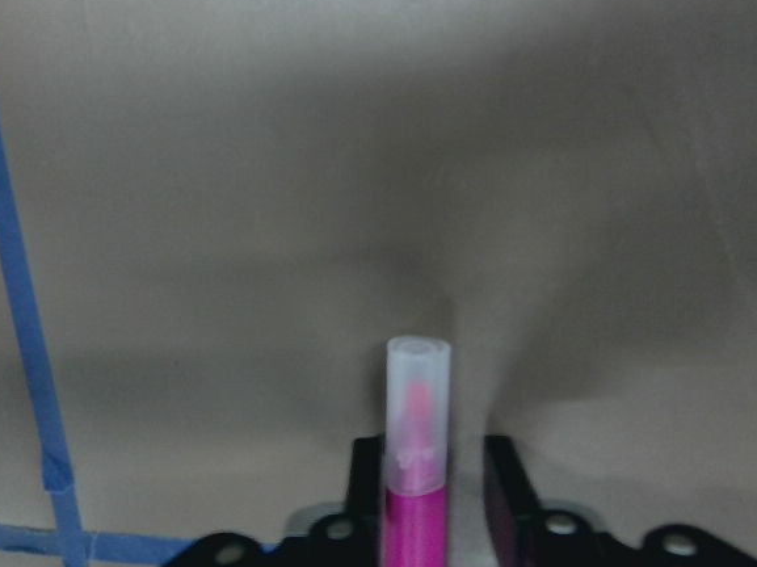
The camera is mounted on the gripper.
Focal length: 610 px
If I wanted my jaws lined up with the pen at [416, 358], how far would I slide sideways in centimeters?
0.4 centimeters left
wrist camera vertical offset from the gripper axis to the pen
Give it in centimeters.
3.2 centimeters up
